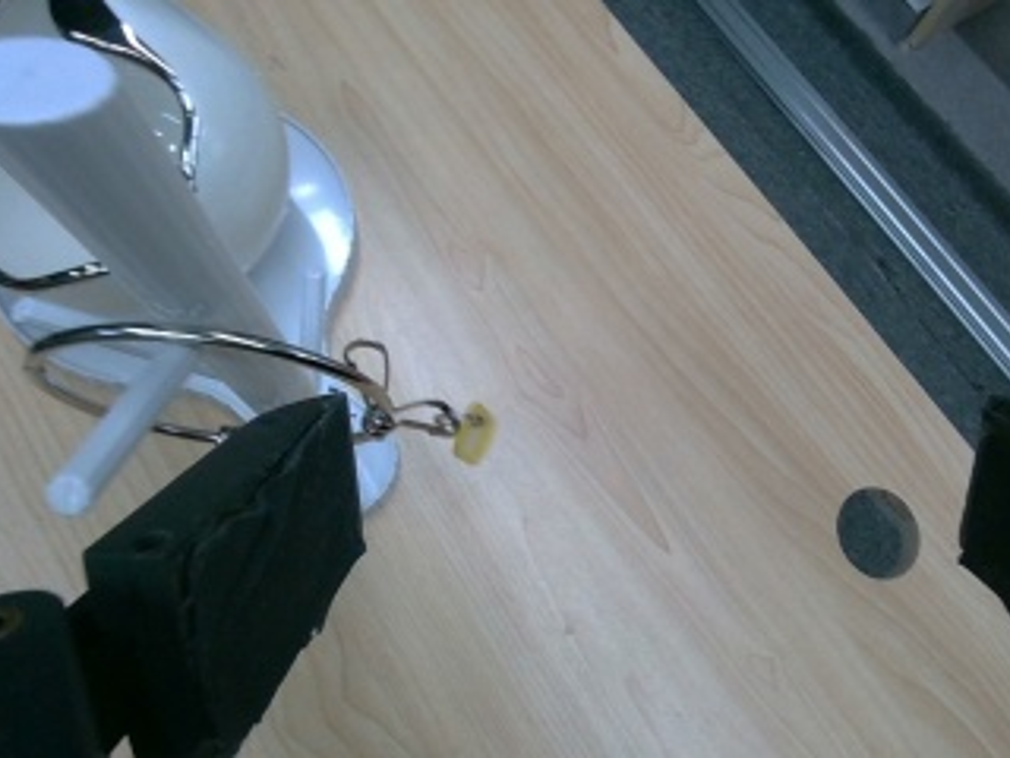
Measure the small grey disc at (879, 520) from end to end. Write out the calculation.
Real size ≈ 5.1 cm
Endpoints: (879, 487), (879, 579)
Apparent size = 579 − 487 = 92 px
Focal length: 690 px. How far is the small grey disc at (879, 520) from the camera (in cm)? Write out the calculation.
Depth = focal length × real size / apparent size = 690 × 5.1 / 92 = 38.2 cm
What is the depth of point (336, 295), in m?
0.356
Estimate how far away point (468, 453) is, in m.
0.341
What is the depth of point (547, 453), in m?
0.352
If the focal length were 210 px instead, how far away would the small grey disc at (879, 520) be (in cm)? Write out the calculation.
Depth = focal length × real size / apparent size = 210 × 5.1 / 92 = 11.6 cm
